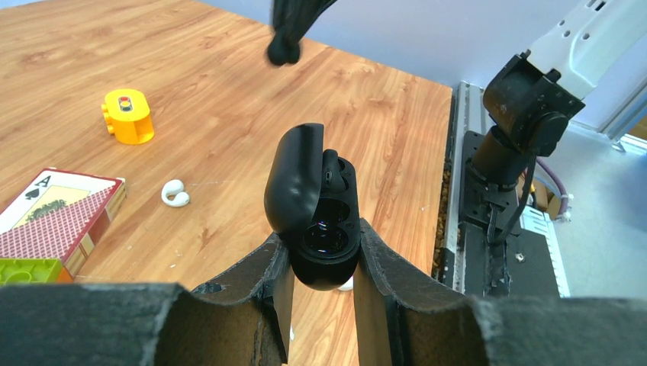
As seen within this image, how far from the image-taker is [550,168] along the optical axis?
19.53 inches

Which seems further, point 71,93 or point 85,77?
point 85,77

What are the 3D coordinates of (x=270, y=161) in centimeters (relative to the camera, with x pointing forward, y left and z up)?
(38.0, 6.8, 2.8)

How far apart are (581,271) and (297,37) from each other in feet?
1.244

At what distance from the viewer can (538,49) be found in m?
0.332

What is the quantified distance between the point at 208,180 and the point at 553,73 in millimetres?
356

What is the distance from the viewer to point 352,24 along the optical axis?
0.663 metres

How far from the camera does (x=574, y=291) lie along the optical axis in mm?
332

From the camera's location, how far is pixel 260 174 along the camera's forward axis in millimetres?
361

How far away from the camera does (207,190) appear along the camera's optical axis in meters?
0.330

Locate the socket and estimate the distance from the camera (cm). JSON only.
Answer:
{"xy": [328, 238], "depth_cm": 11.3}

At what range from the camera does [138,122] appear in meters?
0.341

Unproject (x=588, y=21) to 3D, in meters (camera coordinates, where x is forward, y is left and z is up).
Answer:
(0.297, -0.236, 0.150)

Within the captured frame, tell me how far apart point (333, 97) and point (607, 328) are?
509mm

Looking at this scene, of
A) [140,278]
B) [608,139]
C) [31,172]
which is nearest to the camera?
[140,278]

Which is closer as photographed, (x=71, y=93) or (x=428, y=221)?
(x=428, y=221)

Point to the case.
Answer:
(317, 213)

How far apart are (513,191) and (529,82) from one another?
14.4cm

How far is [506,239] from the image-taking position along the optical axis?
1.173ft
